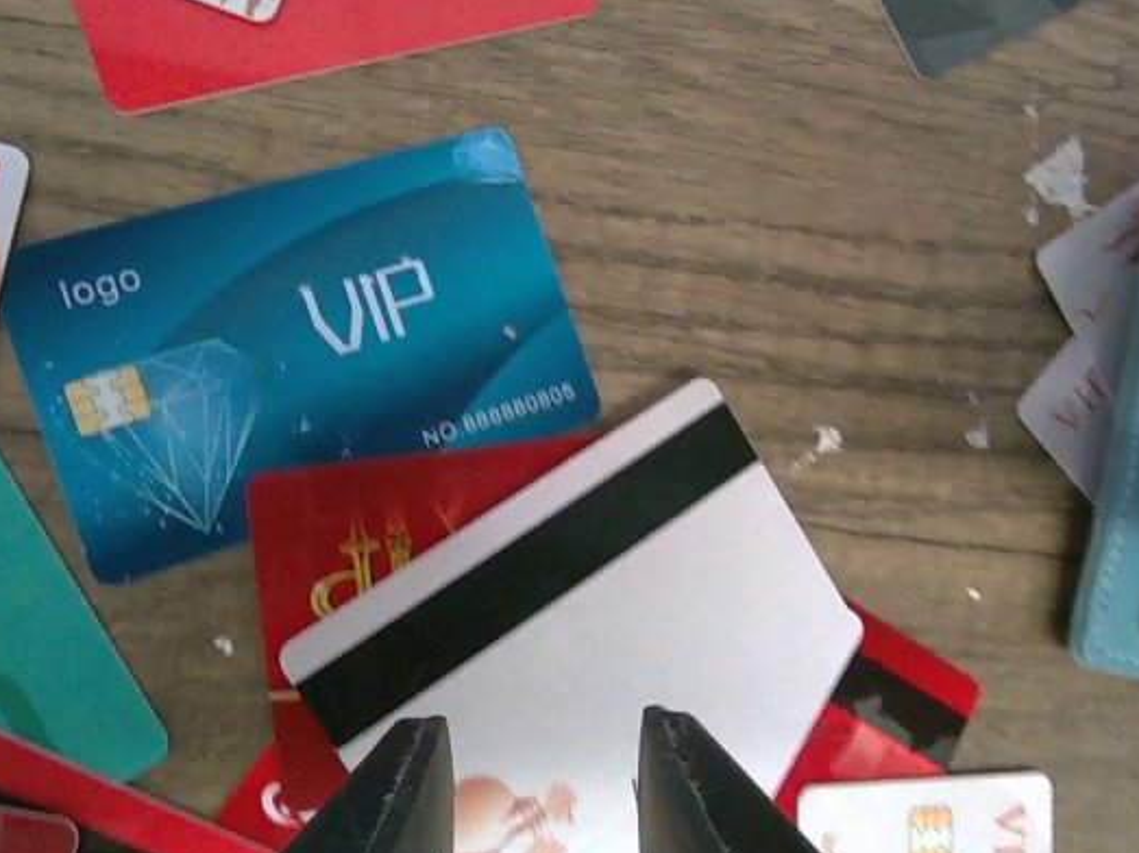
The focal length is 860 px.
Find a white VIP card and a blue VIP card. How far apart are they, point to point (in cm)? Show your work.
White VIP card: at (652, 577), depth: about 14.6 cm
Blue VIP card: at (371, 307), depth: about 14.1 cm
Difference across the image: about 6.5 cm
Depth difference = 14.6 - 14.1 = 0.5 cm
Distance = sqrt(difference across the image^2 + depth difference^2) = sqrt(6.5^2 + 0.5^2) = 6.5 cm
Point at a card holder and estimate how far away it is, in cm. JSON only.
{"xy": [1135, 627], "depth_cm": 16.1}
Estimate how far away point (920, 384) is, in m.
0.164
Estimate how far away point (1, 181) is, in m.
0.129
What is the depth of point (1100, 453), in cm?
17.2
